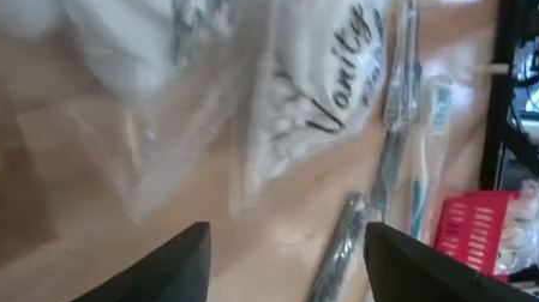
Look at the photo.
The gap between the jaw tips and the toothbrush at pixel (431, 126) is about 0.22 meters.
